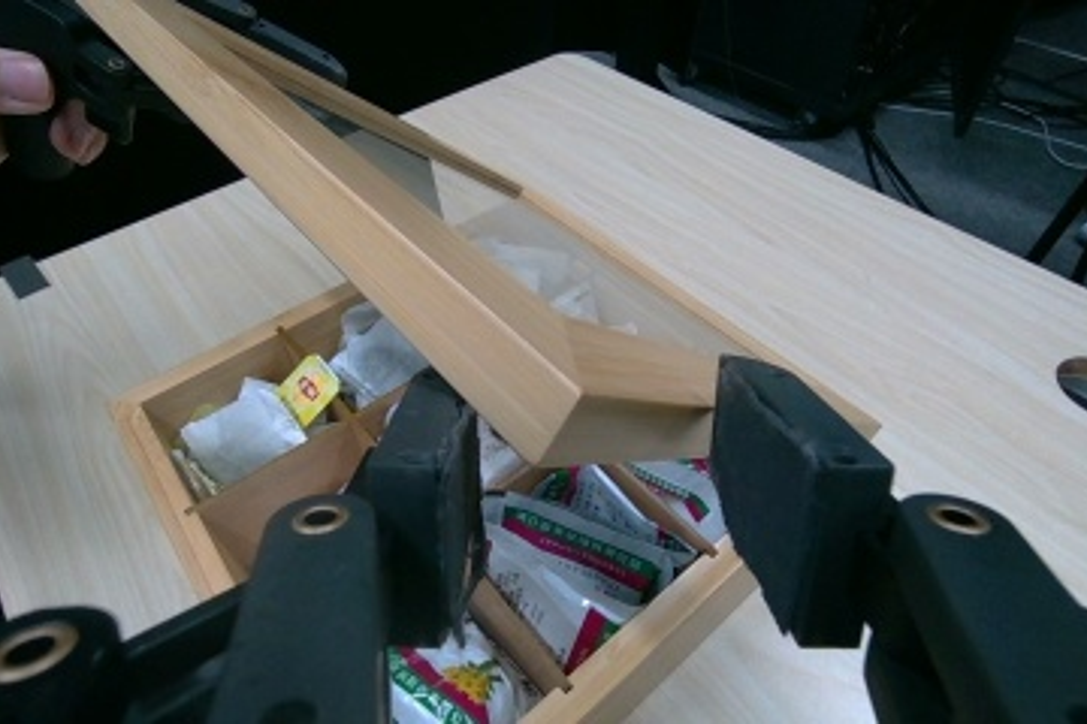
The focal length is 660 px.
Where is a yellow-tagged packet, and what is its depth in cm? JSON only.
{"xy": [312, 384], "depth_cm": 28.9}
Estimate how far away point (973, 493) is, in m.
0.332
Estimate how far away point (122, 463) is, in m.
0.355
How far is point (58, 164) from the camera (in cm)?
28.5
